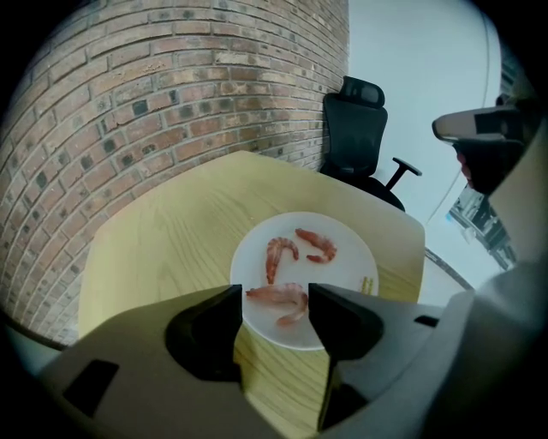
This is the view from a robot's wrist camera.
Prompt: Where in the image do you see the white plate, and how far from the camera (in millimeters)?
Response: (347, 257), 133 millimeters

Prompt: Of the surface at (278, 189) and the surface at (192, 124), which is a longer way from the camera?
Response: Of the surface at (278, 189) and the surface at (192, 124), the one farther from the camera is the surface at (192, 124).

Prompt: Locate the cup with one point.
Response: I can't find the cup in this picture.

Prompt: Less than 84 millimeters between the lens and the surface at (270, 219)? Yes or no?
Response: No.

